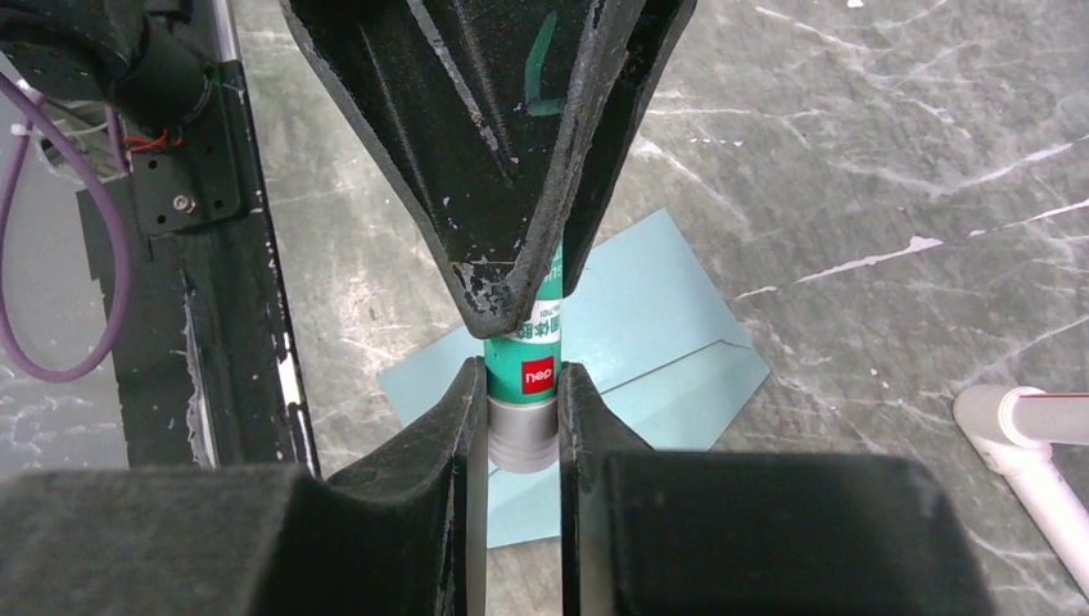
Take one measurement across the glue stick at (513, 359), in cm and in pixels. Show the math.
Physical size ≈ 1.8 cm
Opposite edges: (485, 359), (560, 361)
Size in the image = √((560 − 485)² + (361 − 359)²) = 75 px
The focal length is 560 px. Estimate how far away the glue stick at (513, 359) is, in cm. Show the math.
Depth = focal length × physical size / size in the image = 560 × 1.8 / 75 = 13.4 cm
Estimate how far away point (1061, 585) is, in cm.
33.5
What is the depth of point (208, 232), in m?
0.380
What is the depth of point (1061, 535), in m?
0.320
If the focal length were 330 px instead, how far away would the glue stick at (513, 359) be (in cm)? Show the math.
Depth = focal length × physical size / size in the image = 330 × 1.8 / 75 = 7.9 cm
